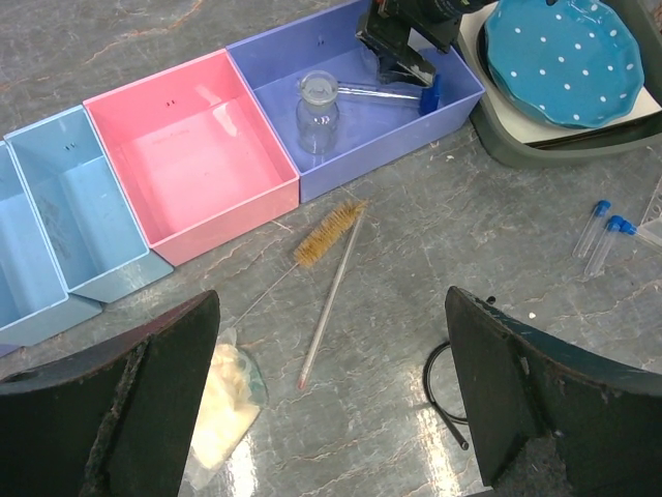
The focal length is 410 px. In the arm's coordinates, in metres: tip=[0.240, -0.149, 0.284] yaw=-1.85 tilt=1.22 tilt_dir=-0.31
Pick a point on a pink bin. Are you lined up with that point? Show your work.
Pink bin: pixel (198, 167)
Going straight down, the gripper lands at: (311, 360)
Offset right in the image ≈ -0.130 m
Offset up in the image ≈ 0.208 m
Image right, in the arm's axes = (cos(yaw), sin(yaw)) = (cos(-1.85), sin(-1.85)) = (-0.276, -0.961)
Image up, in the arm's axes = (-sin(yaw), cos(yaw)) = (0.961, -0.276)
Move = offset right × image right + offset up × image up = -0.130 × (-0.276, -0.961) + 0.208 × (0.961, -0.276) = (0.236, 0.068) m
Target = tip + move = (0.240, -0.149) + (0.236, 0.068) = (0.476, -0.081) m
Length of the move = √(0.236² + 0.068²) = 0.246 m
Lined up (within 0.02 m)? 0.246 ≥ 0.02, so no
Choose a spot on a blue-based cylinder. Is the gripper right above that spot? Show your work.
Blue-based cylinder: pixel (385, 93)
Going straight down, the gripper lands at: (311, 360)
Offset right in the image ≈ 0.082 m
Offset up in the image ≈ 0.309 m
Image right, in the arm's axes = (cos(yaw), sin(yaw)) = (cos(-1.85), sin(-1.85)) = (-0.276, -0.961)
Image up, in the arm's axes = (-sin(yaw), cos(yaw)) = (0.961, -0.276)
Move = offset right × image right + offset up × image up = 0.082 × (-0.276, -0.961) + 0.309 × (0.961, -0.276) = (0.274, -0.164) m
Target = tip + move = (0.240, -0.149) + (0.274, -0.164) = (0.514, -0.313) m
Length of the move = √(0.274² + (-0.164)²) = 0.319 m
Lined up (within 0.02 m)? 0.319 ≥ 0.02, so no
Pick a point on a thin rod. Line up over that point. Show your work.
Thin rod: pixel (331, 300)
Going straight down, the gripper lands at: (311, 360)
Offset right in the image ≈ 0.020 m
Offset up in the image ≈ 0.060 m
Image right, in the arm's axes = (cos(yaw), sin(yaw)) = (cos(-1.85), sin(-1.85)) = (-0.276, -0.961)
Image up, in the arm's axes = (-sin(yaw), cos(yaw)) = (0.961, -0.276)
Move = offset right × image right + offset up × image up = 0.020 × (-0.276, -0.961) + 0.060 × (0.961, -0.276) = (0.052, -0.036) m
Target = tip + move = (0.240, -0.149) + (0.052, -0.036) = (0.292, -0.185) m
Length of the move = √(0.052² + (-0.036)²) = 0.063 m
Lined up already (within 0.02 m)? 0.063 ≥ 0.02, so no
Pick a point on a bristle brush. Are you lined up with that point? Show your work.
Bristle brush: pixel (329, 222)
Going straight down, the gripper lands at: (311, 360)
Offset right in the image ≈ 0.016 m
Offset up in the image ≈ 0.140 m
Image right, in the arm's axes = (cos(yaw), sin(yaw)) = (cos(-1.85), sin(-1.85)) = (-0.276, -0.961)
Image up, in the arm's axes = (-sin(yaw), cos(yaw)) = (0.961, -0.276)
Move = offset right × image right + offset up × image up = 0.016 × (-0.276, -0.961) + 0.140 × (0.961, -0.276) = (0.130, -0.054) m
Target = tip + move = (0.240, -0.149) + (0.130, -0.054) = (0.370, -0.203) m
Length of the move = √(0.130² + (-0.054)²) = 0.141 m
Lined up (within 0.02 m)? 0.141 ≥ 0.02, so no
